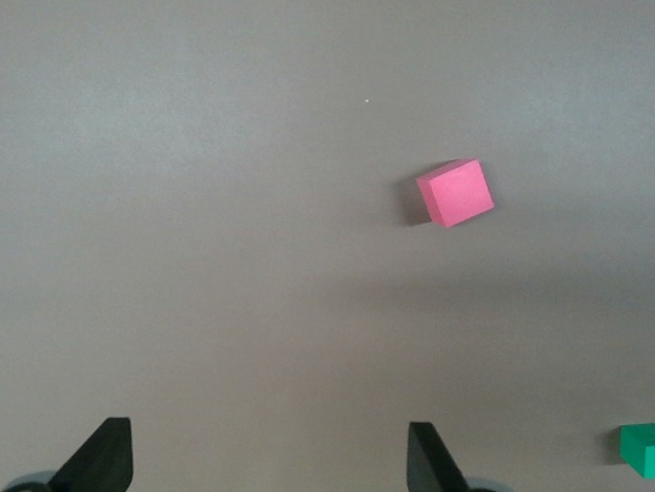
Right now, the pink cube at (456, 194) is 44.0 centimeters from the gripper tips.
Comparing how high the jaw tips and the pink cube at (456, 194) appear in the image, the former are lower.
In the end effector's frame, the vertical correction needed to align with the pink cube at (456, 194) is 11.5 centimeters up.
